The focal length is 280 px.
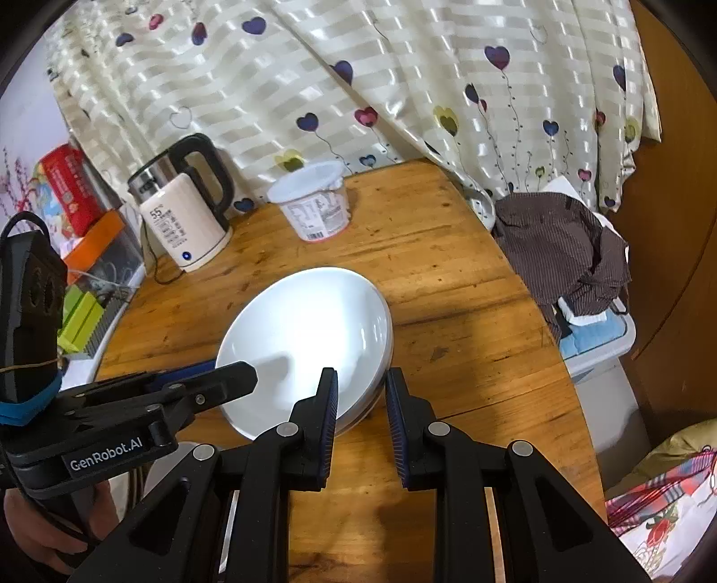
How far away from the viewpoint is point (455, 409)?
19.1 cm

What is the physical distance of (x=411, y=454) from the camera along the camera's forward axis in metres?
0.071

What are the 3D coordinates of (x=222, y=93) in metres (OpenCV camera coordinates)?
(-0.293, -0.459, 0.412)

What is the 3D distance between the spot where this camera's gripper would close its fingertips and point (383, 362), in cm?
1.6

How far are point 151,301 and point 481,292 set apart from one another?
606 millimetres

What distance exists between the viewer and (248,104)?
44.5cm

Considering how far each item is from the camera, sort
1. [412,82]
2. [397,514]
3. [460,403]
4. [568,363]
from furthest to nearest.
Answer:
1. [568,363]
2. [412,82]
3. [460,403]
4. [397,514]

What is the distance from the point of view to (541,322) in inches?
8.28

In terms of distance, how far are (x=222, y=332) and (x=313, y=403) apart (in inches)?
11.35

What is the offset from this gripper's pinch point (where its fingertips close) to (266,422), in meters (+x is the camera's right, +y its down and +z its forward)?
(-0.052, 0.029, 0.009)

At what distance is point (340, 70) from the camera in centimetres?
36.5

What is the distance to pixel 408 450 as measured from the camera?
0.072 m

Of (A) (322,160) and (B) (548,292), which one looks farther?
(A) (322,160)

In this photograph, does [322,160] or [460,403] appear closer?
[460,403]

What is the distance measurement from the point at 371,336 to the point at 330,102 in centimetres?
53.9

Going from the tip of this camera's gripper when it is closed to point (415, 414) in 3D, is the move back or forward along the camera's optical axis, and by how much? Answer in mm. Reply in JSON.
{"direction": "back", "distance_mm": 42}

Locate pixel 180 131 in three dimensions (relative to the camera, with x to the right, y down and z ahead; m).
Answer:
(-0.361, -0.353, 0.391)

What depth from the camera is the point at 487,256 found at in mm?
283

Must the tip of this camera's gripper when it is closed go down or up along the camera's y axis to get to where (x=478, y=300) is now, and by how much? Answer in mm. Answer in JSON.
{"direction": "up", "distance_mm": 41}

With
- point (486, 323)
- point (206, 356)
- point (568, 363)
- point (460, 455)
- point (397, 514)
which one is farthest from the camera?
point (568, 363)

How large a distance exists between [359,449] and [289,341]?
3.93 inches

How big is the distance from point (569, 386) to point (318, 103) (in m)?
0.621

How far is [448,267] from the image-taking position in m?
0.290

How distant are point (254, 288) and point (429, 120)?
1.630 ft

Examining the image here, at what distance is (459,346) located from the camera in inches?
8.86

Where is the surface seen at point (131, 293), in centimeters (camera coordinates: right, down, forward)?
(-64.2, -3.4, 59.0)

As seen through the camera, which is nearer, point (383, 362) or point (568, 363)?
point (383, 362)
